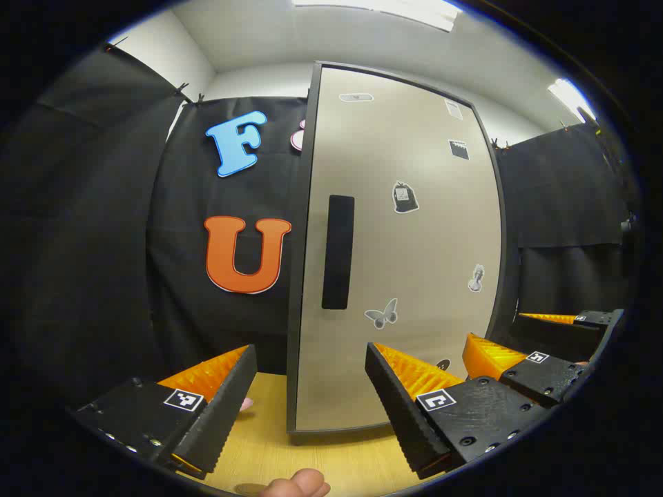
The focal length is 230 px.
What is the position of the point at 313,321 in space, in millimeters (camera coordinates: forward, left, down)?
(249, 20, 98)

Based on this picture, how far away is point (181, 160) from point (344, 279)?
33.07 inches

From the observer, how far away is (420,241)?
26.7 centimetres

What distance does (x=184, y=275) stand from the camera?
625 millimetres

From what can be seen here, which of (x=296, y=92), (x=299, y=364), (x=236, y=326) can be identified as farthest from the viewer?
(x=296, y=92)

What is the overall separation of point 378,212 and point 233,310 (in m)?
0.599

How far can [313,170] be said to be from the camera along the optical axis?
252 millimetres

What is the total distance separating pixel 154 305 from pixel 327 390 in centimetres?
73.6

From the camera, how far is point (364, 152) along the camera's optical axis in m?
0.261

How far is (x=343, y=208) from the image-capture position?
8.93 inches

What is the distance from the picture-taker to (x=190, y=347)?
619mm

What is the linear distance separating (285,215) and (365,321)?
52.7 cm

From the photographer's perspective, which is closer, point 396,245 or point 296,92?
point 396,245

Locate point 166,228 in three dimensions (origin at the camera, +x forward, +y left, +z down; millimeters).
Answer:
(622, 581, -86)

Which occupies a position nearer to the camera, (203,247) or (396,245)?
(396,245)

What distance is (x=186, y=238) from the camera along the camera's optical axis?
2.081 ft

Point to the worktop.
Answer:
(264,442)

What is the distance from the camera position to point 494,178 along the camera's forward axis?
0.295m
